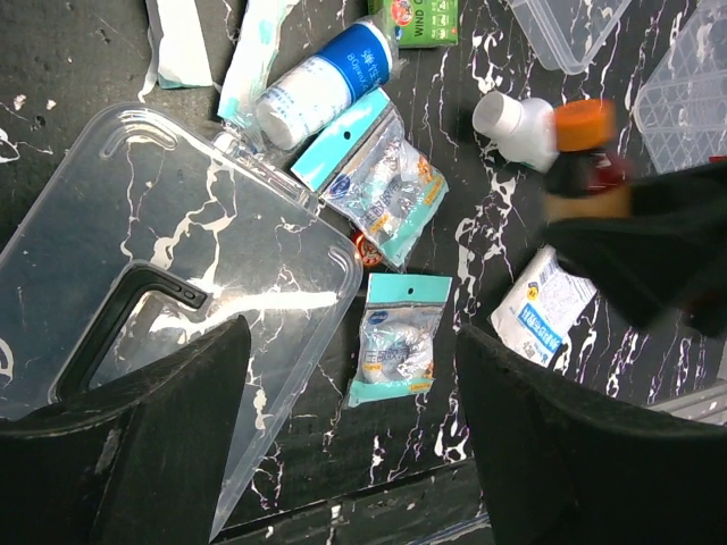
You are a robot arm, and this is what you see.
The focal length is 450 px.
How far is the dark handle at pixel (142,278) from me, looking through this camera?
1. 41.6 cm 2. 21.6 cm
2
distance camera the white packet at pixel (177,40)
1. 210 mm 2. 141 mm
1
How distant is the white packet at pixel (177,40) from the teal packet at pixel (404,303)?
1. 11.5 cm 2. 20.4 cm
2
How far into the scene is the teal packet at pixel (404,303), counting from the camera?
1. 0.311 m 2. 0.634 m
1
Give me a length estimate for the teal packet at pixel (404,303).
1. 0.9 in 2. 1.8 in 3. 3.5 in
3
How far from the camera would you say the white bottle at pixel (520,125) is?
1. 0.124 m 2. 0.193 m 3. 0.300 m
3
